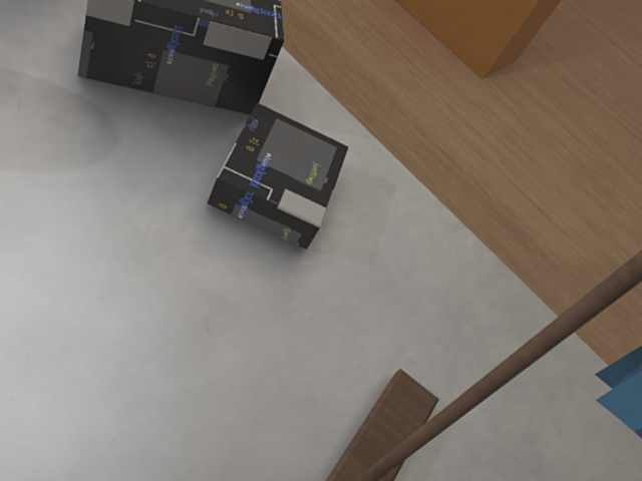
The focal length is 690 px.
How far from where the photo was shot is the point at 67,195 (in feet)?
1.366

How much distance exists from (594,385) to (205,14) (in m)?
0.369

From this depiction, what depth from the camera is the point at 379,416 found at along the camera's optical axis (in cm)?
39.2

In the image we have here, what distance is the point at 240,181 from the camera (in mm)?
437

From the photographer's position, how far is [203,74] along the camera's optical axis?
484 mm

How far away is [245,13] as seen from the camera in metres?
0.467

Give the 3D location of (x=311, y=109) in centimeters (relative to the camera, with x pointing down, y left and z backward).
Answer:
(-10.4, 0.8, -54.9)

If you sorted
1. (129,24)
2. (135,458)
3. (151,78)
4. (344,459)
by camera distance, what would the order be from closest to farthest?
(135,458) → (344,459) → (129,24) → (151,78)

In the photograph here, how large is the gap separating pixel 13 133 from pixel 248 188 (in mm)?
149

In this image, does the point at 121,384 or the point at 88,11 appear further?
the point at 88,11

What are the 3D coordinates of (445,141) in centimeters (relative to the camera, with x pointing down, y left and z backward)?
(-27.1, -34.3, -189.1)

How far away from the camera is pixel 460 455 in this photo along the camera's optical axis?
1.349ft

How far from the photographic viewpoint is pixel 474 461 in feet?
1.352

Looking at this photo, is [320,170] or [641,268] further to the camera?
[320,170]

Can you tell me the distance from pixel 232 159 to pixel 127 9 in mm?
115

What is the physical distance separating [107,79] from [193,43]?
68 millimetres

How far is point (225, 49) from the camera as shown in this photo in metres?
0.468

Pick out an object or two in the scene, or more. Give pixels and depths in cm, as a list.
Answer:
- box [279,176]: 45.2 cm
